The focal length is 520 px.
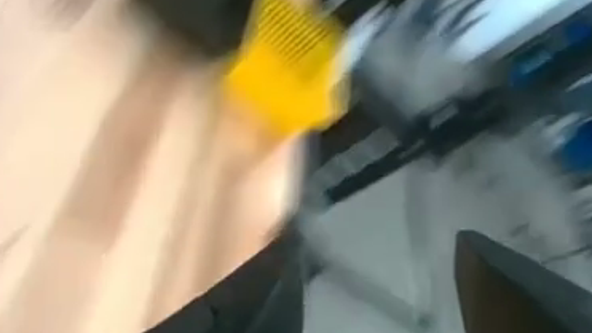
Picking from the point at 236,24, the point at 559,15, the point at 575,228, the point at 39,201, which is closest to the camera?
the point at 39,201

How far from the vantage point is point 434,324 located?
2.266 m

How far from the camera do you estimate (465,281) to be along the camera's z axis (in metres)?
0.096

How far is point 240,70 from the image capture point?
0.481 metres

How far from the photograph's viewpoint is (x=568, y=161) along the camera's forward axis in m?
3.637

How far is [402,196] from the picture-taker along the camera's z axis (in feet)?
8.672

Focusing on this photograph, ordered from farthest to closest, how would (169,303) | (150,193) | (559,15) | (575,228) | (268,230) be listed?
(559,15)
(575,228)
(268,230)
(150,193)
(169,303)

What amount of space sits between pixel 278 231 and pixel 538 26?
4108mm

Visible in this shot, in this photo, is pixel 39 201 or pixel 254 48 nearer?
pixel 39 201

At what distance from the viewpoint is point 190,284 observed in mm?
371

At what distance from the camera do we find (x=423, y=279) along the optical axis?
2392mm

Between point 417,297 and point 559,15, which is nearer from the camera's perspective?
point 417,297

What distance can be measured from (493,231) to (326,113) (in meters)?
3.168

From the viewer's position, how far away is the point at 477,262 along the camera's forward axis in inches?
3.52

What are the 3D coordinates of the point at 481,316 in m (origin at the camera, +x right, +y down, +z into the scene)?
(0.033, 0.027, 0.089)

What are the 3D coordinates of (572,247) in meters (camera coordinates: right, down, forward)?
(1.945, 0.574, 3.488)

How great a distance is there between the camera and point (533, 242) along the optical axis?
3648 millimetres

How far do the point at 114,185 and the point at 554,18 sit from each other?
167.61 inches

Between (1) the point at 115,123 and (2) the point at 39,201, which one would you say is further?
(1) the point at 115,123

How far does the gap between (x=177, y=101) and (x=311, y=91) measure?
0.138 meters

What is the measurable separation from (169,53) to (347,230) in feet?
5.653

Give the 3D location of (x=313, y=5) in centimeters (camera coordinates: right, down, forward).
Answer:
(2.2, -19.5, 62.5)

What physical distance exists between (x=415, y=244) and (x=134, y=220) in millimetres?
2270
